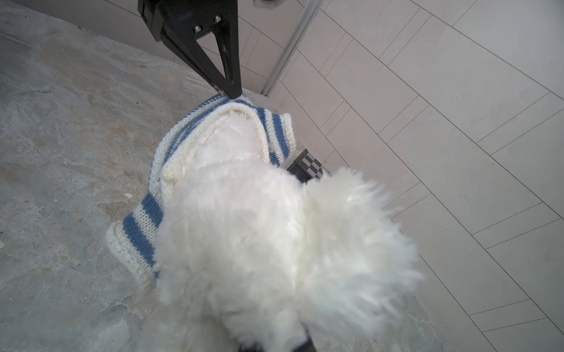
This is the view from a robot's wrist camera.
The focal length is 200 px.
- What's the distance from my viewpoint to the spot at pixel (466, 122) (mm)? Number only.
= 481
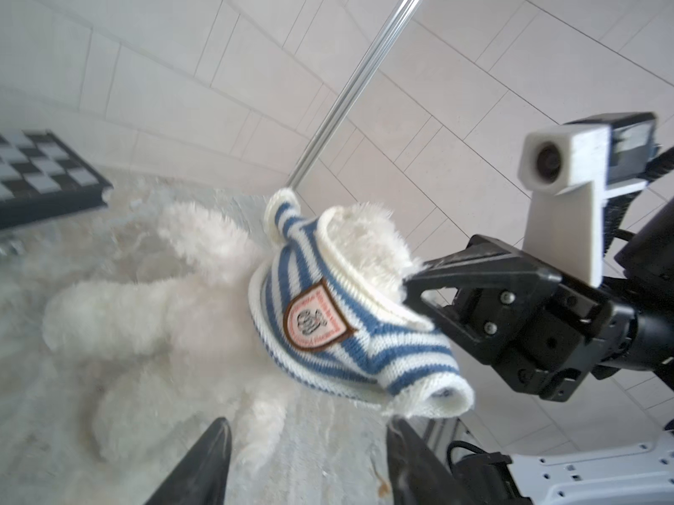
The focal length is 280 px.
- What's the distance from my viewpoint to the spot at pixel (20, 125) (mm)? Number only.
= 394
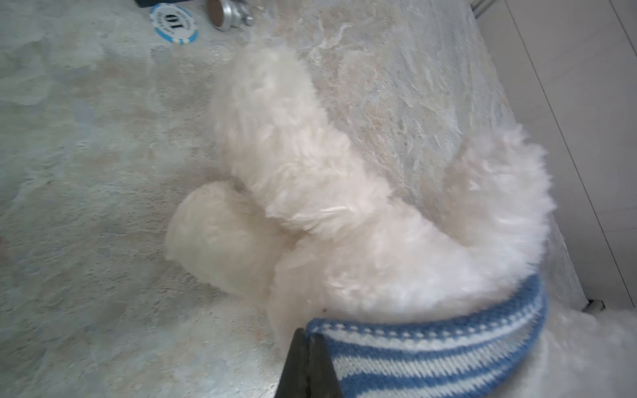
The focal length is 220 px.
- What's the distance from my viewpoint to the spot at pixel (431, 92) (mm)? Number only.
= 397
